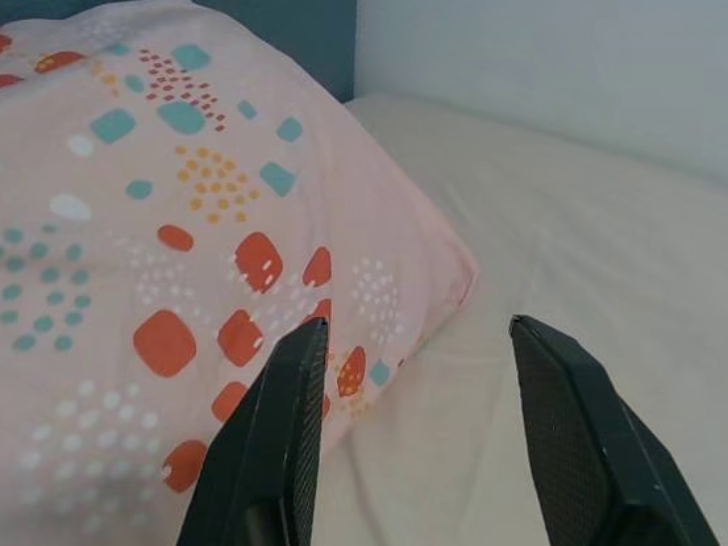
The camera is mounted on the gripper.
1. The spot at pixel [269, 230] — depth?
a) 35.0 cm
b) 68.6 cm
a
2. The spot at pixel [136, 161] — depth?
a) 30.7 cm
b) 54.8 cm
a
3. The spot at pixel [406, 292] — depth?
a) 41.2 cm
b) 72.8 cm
a
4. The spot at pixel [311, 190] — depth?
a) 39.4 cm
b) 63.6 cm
a
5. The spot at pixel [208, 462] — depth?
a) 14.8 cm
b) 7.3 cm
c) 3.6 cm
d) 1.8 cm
b
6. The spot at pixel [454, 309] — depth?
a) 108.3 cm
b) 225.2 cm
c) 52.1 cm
c
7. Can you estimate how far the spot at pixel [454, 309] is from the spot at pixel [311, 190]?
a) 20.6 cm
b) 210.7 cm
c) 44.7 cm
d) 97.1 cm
a
